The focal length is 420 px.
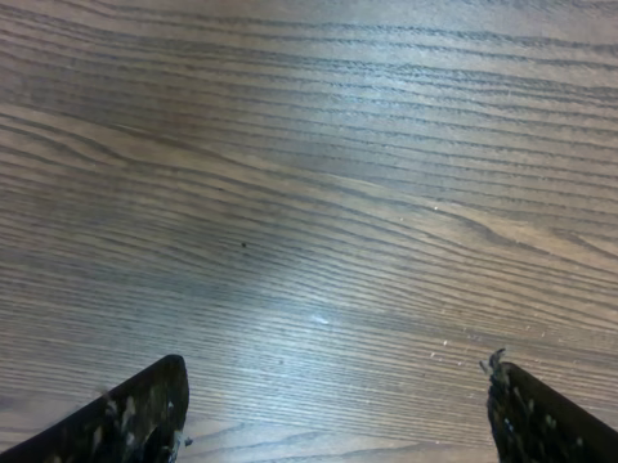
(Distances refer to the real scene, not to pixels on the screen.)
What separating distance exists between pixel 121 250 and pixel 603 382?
12.41 inches

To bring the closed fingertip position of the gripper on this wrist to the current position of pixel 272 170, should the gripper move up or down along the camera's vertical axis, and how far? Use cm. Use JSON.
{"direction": "up", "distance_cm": 6.4}

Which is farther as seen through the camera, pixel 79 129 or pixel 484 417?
pixel 484 417

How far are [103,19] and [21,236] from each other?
11.1 centimetres

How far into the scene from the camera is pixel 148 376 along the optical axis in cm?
8.4

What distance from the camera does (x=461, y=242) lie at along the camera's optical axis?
228 millimetres

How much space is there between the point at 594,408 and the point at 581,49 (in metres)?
0.240

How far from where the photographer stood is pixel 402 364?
10.01 inches

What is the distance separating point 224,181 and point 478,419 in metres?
0.227

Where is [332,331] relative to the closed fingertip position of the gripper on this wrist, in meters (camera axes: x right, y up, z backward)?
(0.007, -0.024, -0.149)

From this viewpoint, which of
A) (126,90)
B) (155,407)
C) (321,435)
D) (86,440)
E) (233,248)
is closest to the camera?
(86,440)

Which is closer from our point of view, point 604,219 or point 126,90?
point 126,90

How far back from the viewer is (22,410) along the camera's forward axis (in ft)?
0.822

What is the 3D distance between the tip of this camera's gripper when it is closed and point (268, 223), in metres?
0.133

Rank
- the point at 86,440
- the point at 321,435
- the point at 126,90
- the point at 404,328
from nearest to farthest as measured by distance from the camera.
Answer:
the point at 86,440
the point at 126,90
the point at 404,328
the point at 321,435

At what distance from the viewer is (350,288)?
0.770 feet

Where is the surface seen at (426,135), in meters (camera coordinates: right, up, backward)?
(0.060, 0.049, -0.208)

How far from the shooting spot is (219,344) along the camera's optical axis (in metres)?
0.242

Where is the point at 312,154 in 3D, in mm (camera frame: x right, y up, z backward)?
(2, 38, -209)

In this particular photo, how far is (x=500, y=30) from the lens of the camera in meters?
0.193

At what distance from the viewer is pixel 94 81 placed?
19.4 cm

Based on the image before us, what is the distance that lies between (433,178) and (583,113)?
0.086 m

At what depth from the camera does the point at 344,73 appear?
197 millimetres

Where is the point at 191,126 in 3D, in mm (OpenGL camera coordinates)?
(-55, 49, -202)

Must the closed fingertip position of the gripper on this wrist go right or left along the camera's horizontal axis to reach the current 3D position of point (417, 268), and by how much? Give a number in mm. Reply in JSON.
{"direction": "right", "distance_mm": 55}

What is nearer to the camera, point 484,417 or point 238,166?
point 238,166

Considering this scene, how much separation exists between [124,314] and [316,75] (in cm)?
16.1
